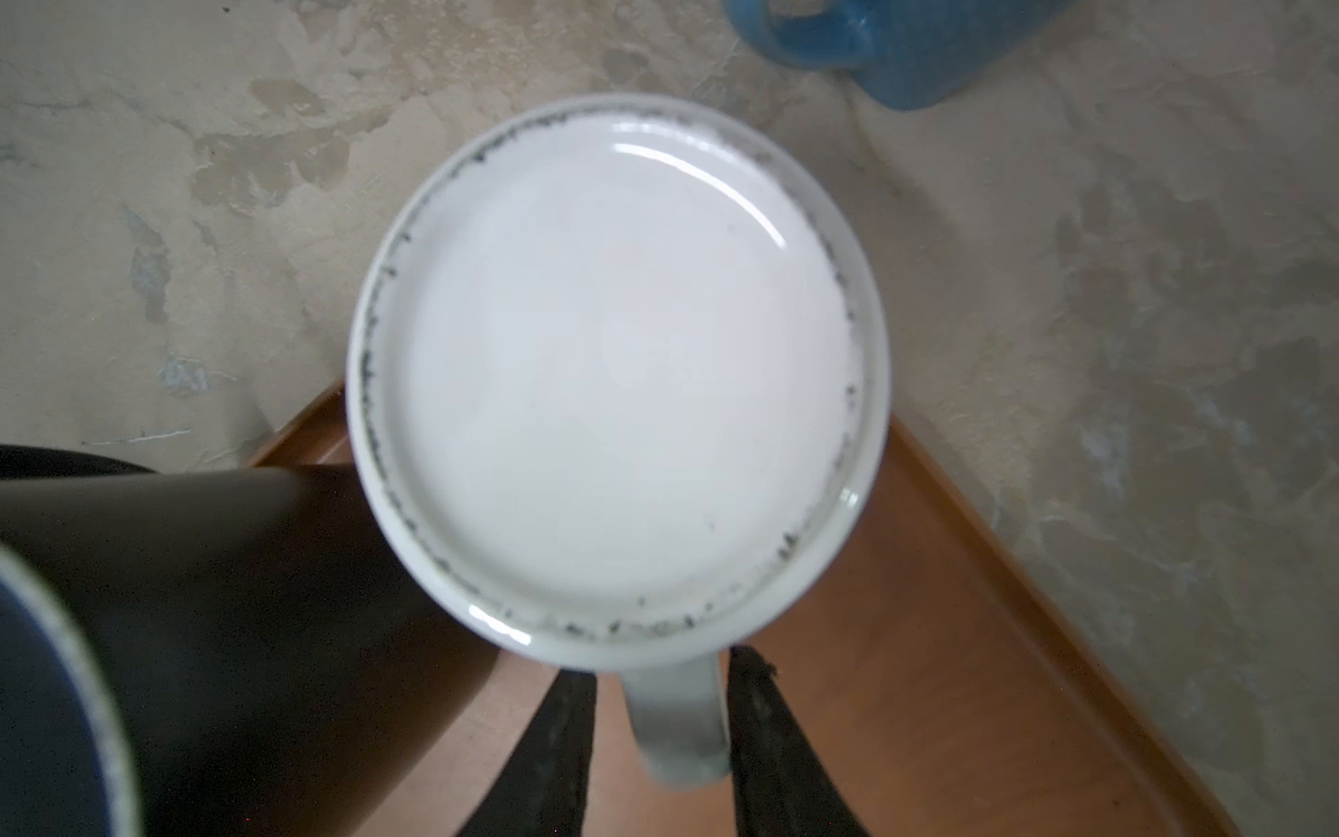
- How much jaw opening does the white mug require? Measure in cm. Tell me briefly.
- I'd estimate 7.6 centimeters.
- Give the depth of the white mug relative to the camera. Measure in cm. Tell me briefly.
- Looks like 6.8 centimeters.
